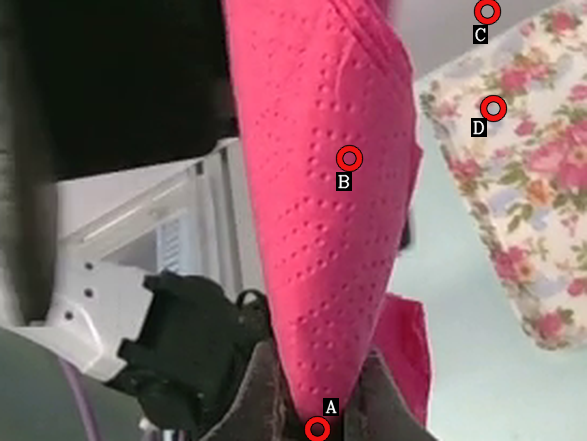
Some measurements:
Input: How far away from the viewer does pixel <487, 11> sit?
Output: 30.2 in.
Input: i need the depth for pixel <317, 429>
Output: 4.0 in.
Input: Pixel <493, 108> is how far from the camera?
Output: 26.7 in.
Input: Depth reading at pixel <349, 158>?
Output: 3.8 in.
